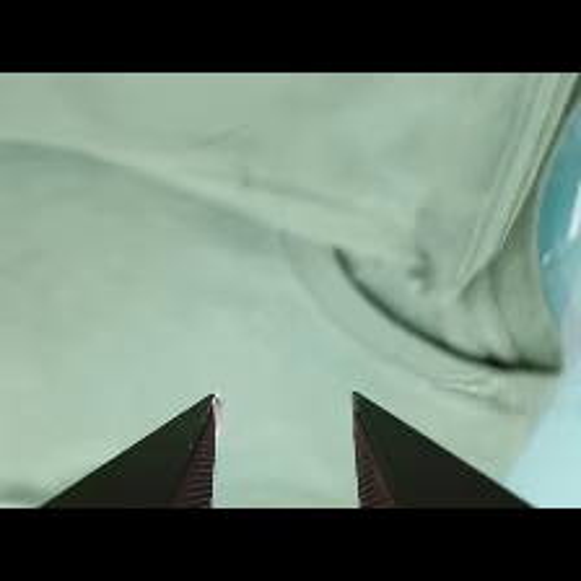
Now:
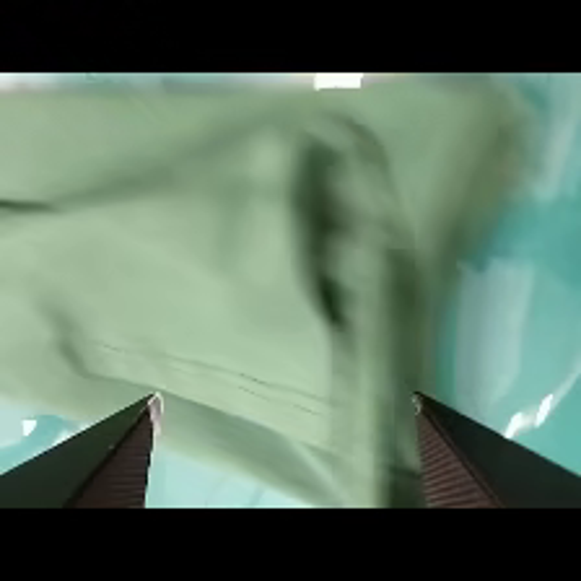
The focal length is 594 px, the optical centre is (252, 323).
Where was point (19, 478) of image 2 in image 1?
on the gripper
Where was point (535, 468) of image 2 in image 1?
on the gripper
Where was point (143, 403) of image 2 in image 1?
on the gripper
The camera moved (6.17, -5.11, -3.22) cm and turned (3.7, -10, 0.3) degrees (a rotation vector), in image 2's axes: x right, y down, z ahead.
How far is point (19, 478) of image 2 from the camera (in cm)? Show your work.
In image 1: it moves with the camera, so can't triangulate
Estimated depth ≈ 11.2 cm
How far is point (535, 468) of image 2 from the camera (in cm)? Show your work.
In image 1: it moves with the camera, so can't triangulate
Estimated depth ≈ 12.4 cm
